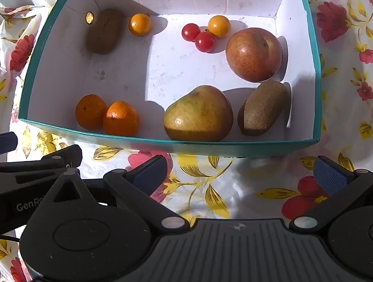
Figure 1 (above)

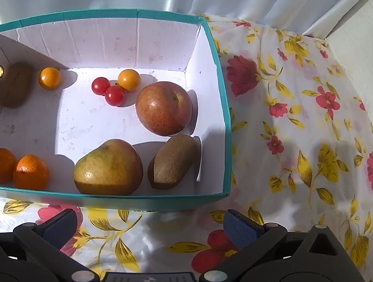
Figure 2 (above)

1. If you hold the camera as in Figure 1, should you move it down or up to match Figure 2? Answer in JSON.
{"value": "up"}
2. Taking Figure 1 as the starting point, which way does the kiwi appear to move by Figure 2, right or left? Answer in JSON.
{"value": "left"}
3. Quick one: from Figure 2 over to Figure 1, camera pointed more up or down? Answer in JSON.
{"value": "down"}
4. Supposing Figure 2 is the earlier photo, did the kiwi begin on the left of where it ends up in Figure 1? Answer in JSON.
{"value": "yes"}
